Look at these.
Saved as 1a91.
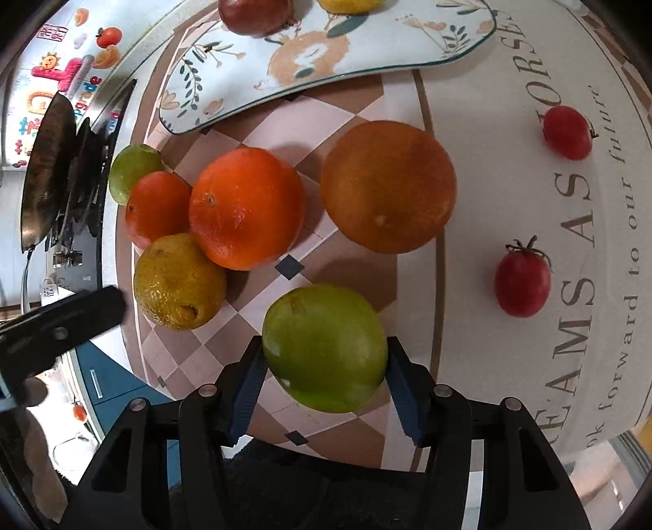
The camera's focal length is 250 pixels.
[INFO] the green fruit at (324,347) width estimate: 0.049 m
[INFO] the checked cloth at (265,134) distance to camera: 0.148 m
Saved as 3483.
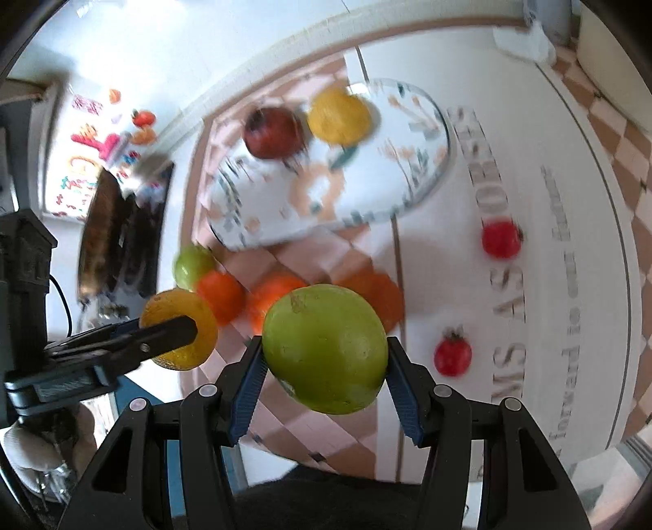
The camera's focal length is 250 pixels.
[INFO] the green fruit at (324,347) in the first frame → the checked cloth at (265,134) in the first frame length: 0.142 m
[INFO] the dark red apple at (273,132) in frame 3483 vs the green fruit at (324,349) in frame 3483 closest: the green fruit
